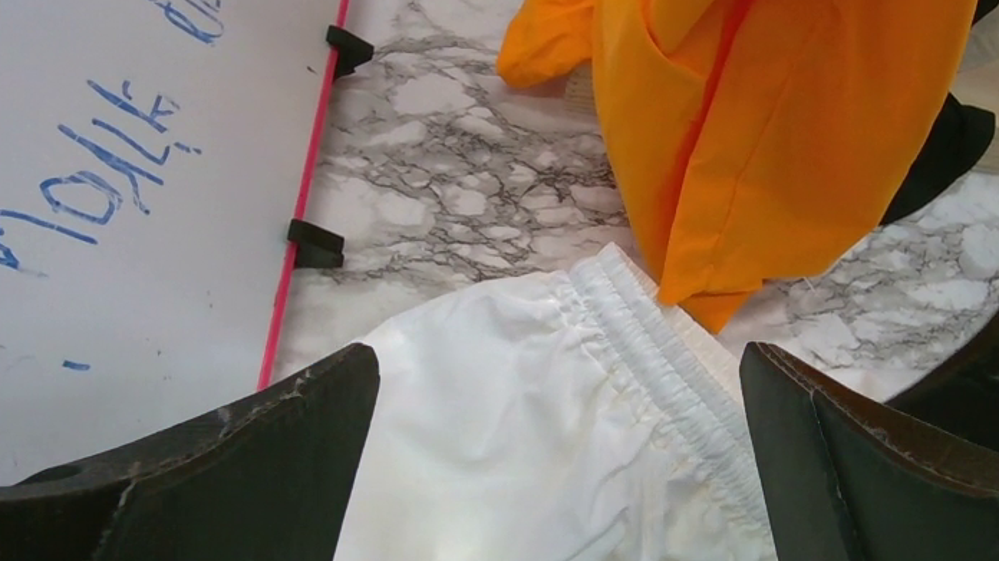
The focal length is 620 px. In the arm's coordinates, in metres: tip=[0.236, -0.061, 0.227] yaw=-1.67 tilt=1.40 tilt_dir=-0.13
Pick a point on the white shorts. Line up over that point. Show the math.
White shorts: pixel (554, 497)
Where the gripper would land: (497, 500)
Error right in the picture ≈ 0.025 m
Error up in the picture ≈ -0.002 m
Picture right, in the arm's axes = (cos(yaw), sin(yaw)) = (cos(-1.67), sin(-1.67)) = (-0.099, -0.995)
Picture up, in the arm's axes = (-sin(yaw), cos(yaw)) = (0.995, -0.099)
Move = error right × picture right + error up × picture up = 0.025 × (-0.099, -0.995) + (-0.002) × (0.995, -0.099) = (-0.004, -0.025) m
Target = tip + move = (0.236, -0.061) + (-0.004, -0.025) = (0.232, -0.086) m
Length of the move = √((-0.004)² + (-0.025)²) = 0.025 m
Lined up already (within 0.02 m)? 0.025 ≥ 0.02, so no
